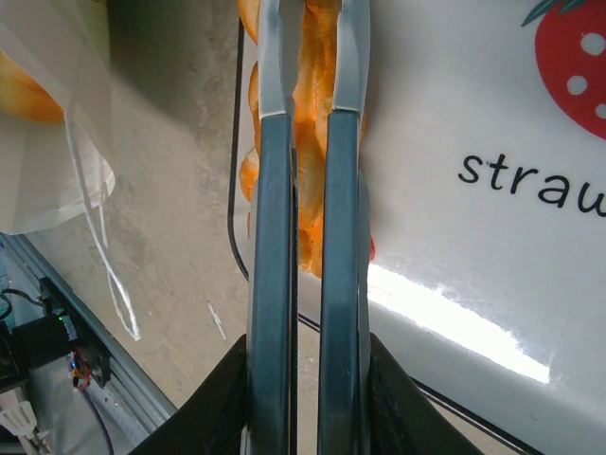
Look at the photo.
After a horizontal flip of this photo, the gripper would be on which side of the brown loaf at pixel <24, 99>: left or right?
Left.
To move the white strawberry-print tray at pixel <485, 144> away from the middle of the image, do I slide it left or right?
Right.
